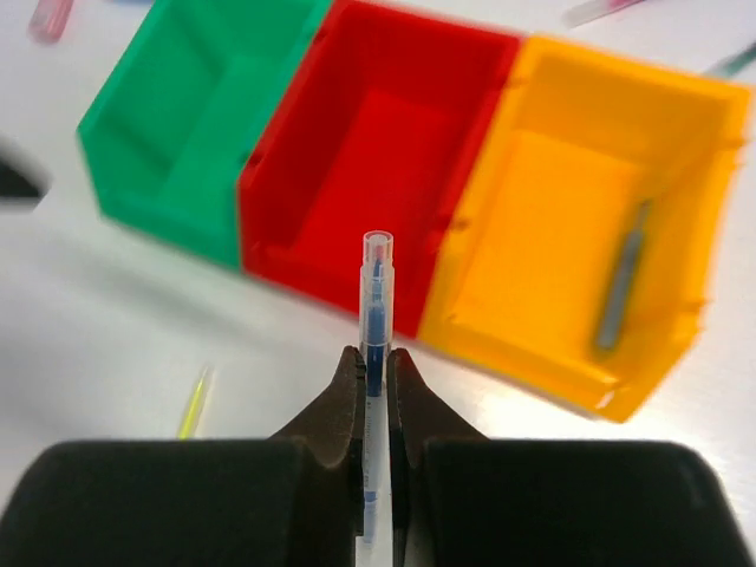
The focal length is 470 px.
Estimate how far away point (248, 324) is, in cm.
31.8
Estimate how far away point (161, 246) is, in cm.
34.5
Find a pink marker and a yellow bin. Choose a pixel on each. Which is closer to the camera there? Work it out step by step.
Pink marker: pixel (45, 28), depth ≈ 41.1 cm
Yellow bin: pixel (597, 135), depth ≈ 29.5 cm
Comparison: 29.5 < 41.1
Closer: yellow bin
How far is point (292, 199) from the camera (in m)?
0.302
